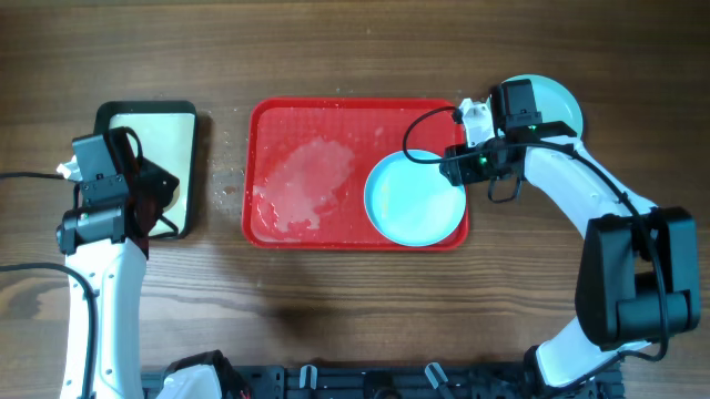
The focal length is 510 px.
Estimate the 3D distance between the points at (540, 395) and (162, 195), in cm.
58.6
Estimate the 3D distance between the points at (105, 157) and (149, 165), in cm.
13.0
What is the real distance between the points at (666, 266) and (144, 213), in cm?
53.7
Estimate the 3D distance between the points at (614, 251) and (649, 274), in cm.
6.8
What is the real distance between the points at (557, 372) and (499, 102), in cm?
37.3
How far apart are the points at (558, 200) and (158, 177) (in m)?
0.515
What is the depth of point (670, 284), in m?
0.472
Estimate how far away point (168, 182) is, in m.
0.695
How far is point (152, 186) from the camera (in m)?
0.675
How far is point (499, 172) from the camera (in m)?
0.769
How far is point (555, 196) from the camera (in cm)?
59.0
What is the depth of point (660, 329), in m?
0.467
